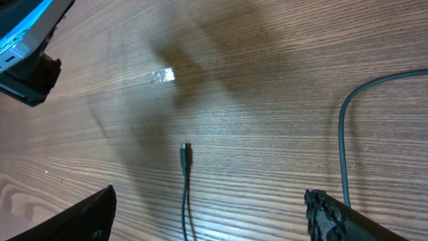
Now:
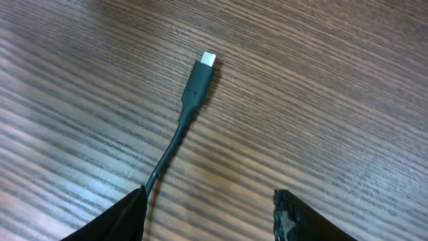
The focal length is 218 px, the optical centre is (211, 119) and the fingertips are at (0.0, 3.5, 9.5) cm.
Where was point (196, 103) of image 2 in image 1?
[185, 165]
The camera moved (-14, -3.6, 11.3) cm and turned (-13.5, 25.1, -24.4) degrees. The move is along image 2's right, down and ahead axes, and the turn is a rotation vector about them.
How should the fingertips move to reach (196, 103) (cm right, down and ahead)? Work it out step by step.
Match in image 1: (185, 165)
Lens distortion: small
Corrected for the turn = (185, 165) rotated by (13.5, -25.1, 24.4) degrees = (70, 77)
Parallax in x = 70 - 196 = -126 px
Pixels from centre = 70 - 211 = -141 px
Depth = (focal length × move right - pixels from centre × move ahead) / parallax = (218 × (-14) - (-141) × 11.3) / (-126) = (-3052 - (-1593.3)) / (-126) = -1458.7 / (-126) = 11.6 cm
Right of the camera = (x - centre x) × depth / focal length = (196 - 211) × 11.6 / 218 = -0.8 cm
Down from the camera = (y - centre y) × depth / focal length = (103 - 119) × 11.6 / 218 = -0.9 cm
From the fingertips = (right, down, depth) - fingertips = (-0.8, -0.9, 11.6) - (0.0, 3.5, 9.5) = (-0.8, -4.4, 2.1) cm
Would closing now pinch that exact spot? no
